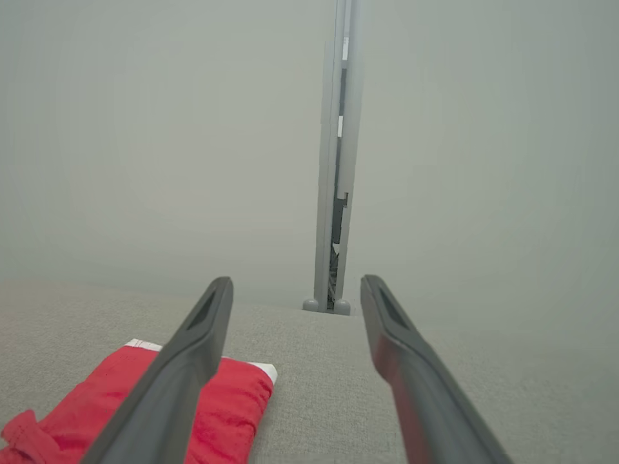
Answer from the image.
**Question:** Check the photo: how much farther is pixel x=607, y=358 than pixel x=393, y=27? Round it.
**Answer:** Around 12 centimetres deeper.

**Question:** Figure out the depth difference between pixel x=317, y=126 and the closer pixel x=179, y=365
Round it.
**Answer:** 59 centimetres more distance.

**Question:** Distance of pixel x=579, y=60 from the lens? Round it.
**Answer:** It's about 58 centimetres away.

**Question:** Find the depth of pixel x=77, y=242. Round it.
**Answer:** About 78 centimetres.

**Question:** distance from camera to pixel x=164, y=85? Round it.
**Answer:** Its depth is about 66 centimetres.

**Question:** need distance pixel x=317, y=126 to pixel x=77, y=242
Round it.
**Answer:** Roughly 66 centimetres in a straight line.

